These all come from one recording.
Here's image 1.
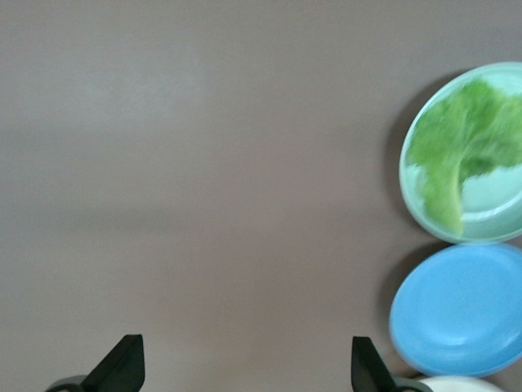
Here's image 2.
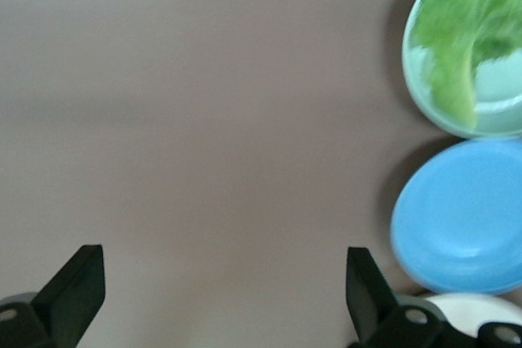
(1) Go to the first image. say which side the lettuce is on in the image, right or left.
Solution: Right.
